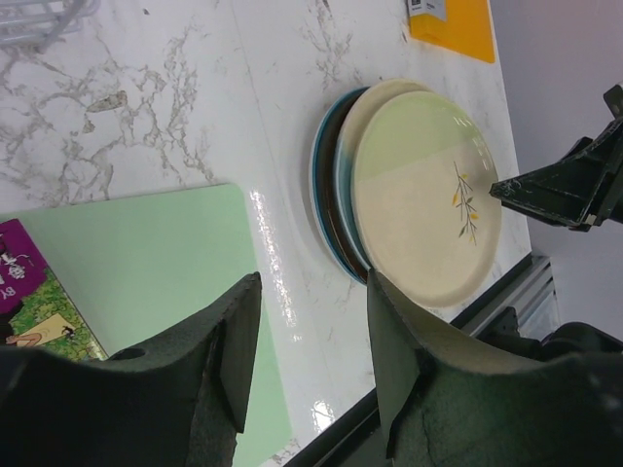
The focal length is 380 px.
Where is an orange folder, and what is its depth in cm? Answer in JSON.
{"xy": [465, 34], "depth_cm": 55.0}
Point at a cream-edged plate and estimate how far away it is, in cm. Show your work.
Location: (426, 214)
Opposite edges: (413, 91), (438, 306)
Size in pixels = √((438 - 413)² + (306 - 91)²) = 216 px
Real size ≈ 20.5 cm
Distance from the camera = focal length × real size / size in pixels = 380 × 20.5 / 216 = 36.1 cm
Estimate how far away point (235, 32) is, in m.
0.300
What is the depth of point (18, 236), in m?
0.186
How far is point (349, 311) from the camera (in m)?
0.369
